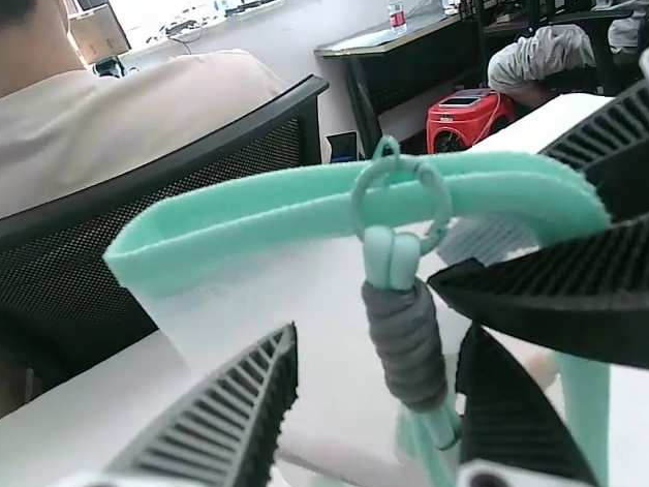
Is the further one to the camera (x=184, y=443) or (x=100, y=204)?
(x=100, y=204)

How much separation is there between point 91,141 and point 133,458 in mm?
531

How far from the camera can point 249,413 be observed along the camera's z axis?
9.4 centimetres

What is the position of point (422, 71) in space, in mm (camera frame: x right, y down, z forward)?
(520, -913, 2503)

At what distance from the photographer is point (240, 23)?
222.6 centimetres

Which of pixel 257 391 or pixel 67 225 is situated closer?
pixel 257 391

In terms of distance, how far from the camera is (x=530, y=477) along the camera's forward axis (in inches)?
3.01

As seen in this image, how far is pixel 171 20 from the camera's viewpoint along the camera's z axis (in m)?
2.224

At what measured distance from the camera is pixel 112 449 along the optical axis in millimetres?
396

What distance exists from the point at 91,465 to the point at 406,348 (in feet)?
1.249

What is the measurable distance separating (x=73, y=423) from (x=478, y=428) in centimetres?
46.4

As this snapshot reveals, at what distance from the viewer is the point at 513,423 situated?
0.090 m

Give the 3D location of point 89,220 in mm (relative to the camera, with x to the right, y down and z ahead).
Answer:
(-239, -23, 476)

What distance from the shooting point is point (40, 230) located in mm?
461

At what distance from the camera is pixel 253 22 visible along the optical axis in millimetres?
2250

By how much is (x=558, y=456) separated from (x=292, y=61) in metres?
2.510

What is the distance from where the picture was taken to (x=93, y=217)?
477 millimetres

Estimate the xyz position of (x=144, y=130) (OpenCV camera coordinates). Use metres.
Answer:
(-0.209, -0.131, 0.545)

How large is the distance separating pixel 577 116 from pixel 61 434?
71.9cm

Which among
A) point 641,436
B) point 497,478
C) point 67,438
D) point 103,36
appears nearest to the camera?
point 497,478

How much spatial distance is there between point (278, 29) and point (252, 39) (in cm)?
14.5

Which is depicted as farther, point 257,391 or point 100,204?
point 100,204

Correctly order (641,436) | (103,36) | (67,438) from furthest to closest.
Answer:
(103,36), (67,438), (641,436)
